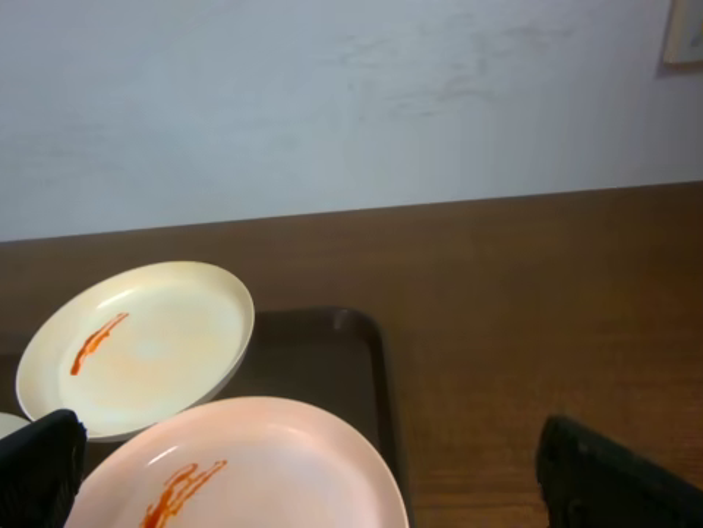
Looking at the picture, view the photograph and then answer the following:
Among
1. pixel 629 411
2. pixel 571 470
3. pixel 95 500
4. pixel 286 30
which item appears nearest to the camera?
pixel 571 470

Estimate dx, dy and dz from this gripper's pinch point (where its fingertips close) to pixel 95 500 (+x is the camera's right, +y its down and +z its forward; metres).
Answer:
(-0.134, 0.098, 0.158)

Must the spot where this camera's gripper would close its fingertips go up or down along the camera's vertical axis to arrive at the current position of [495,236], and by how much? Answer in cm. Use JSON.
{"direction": "up", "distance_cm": 6.3}

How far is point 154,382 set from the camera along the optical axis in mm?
353

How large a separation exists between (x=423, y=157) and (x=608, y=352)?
31.3cm

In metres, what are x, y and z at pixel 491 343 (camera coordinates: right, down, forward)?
(0.105, 0.060, 0.371)

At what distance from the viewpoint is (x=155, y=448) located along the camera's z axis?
0.283 meters

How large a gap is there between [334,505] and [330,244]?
31.9 cm

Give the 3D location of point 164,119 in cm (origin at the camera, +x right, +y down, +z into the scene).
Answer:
(-22.7, -17.5, 55.7)

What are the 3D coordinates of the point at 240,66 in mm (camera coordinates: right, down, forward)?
(-126, -225, 530)

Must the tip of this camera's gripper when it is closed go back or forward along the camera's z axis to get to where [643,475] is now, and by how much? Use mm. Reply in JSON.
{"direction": "back", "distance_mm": 23}

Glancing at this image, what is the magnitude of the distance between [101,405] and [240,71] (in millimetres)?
385

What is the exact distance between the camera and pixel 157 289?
42.6 cm

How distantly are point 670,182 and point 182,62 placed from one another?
59.2 centimetres

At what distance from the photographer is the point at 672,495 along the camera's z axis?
0.218 feet

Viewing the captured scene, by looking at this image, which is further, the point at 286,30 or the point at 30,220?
the point at 30,220

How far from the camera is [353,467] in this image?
0.879 ft

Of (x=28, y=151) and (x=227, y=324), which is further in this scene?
(x=28, y=151)

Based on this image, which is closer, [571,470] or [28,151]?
[571,470]

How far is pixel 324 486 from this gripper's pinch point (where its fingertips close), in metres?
0.196

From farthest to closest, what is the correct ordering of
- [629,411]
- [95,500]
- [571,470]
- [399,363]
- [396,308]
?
[396,308] → [399,363] → [629,411] → [95,500] → [571,470]

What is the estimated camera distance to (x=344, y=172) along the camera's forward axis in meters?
0.592

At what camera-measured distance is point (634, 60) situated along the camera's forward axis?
1.748ft

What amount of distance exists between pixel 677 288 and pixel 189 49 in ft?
1.745

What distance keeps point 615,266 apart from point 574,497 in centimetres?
41.7

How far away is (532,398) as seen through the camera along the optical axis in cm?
32.2

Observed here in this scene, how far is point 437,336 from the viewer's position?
38.4cm
